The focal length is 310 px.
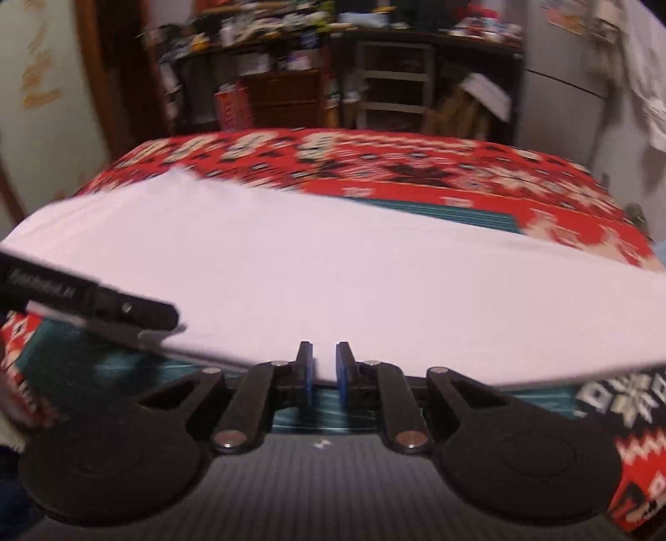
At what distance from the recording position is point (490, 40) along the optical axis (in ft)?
3.343

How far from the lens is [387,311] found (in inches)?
7.73

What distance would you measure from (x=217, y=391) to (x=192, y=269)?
18.3 cm

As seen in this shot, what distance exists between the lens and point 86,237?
292 mm

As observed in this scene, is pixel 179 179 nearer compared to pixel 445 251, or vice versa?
pixel 445 251

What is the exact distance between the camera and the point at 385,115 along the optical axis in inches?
69.04

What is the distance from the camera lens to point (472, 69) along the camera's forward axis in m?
1.269

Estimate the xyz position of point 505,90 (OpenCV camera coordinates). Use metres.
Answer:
(0.966, -0.967, 1.192)

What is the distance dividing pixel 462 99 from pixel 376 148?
131.2 centimetres

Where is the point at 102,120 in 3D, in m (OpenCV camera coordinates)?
(-1.279, -0.905, 1.291)

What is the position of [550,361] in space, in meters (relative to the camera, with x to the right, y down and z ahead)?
(0.147, 0.056, 0.153)

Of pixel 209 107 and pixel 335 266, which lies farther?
pixel 209 107

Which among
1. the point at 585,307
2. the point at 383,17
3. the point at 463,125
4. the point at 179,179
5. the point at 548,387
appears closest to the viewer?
the point at 548,387

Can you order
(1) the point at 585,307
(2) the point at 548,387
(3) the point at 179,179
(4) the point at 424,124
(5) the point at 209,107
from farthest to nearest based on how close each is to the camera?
1. (5) the point at 209,107
2. (4) the point at 424,124
3. (3) the point at 179,179
4. (1) the point at 585,307
5. (2) the point at 548,387

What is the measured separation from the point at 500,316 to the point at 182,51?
7.958 feet

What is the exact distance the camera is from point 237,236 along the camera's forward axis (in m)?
0.265

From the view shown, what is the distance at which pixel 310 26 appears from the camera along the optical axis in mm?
1338

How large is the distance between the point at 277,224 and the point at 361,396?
209 mm

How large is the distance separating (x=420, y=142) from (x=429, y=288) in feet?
1.131

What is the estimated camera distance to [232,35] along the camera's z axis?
4.793 feet

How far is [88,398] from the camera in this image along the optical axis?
158 millimetres

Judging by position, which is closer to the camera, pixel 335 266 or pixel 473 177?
pixel 335 266

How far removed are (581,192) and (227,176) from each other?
532 millimetres
